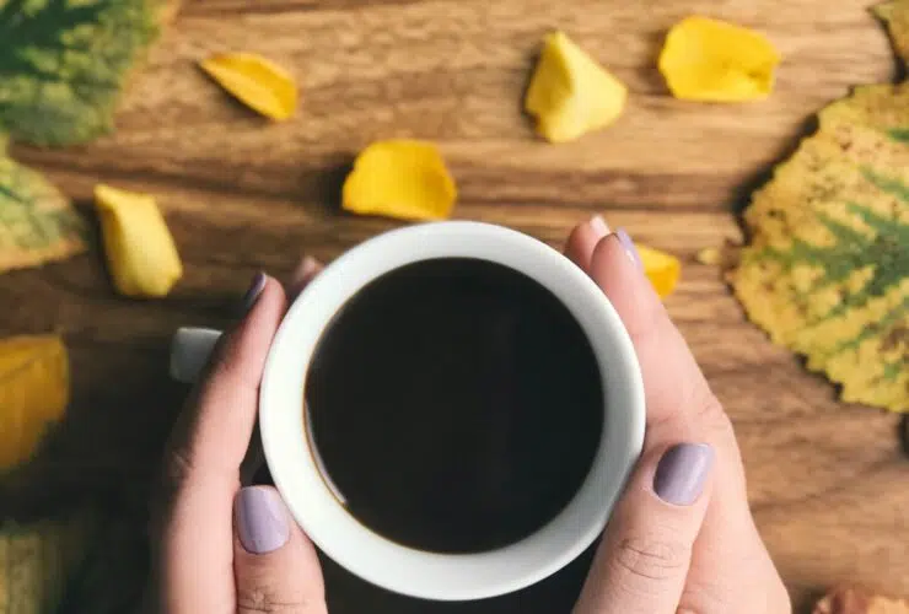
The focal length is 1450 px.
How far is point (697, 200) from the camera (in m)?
0.384
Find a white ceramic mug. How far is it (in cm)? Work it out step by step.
Pixel: (305, 457)
Edges: (172, 365), (636, 453)
Size in the image = sqrt((636 - 172)**2 + (453 - 365)**2) = 472 px
Actual size ~ 10.2 cm
Distance from the camera = focal length * actual size / size in the image = 1450 * 10.2 / 472 = 31.3 cm
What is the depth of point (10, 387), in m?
0.375
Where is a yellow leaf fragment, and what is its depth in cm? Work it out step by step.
Pixel: (717, 62)
Edges: (661, 53), (775, 69)
Size in the image = sqrt((775 - 661)**2 + (69 - 53)**2) = 115 px
Actual size ~ 3.0 cm
Distance from the camera = focal length * actual size / size in the image = 1450 * 3.0 / 115 = 37.8 cm
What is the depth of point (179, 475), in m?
0.332
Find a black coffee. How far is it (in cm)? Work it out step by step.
Pixel: (456, 404)
Edges: (370, 284), (542, 524)
Size in the image = sqrt((542 - 370)**2 + (524 - 284)**2) = 295 px
Actual size ~ 7.0 cm
Distance from the camera = focal length * actual size / size in the image = 1450 * 7.0 / 295 = 34.4 cm
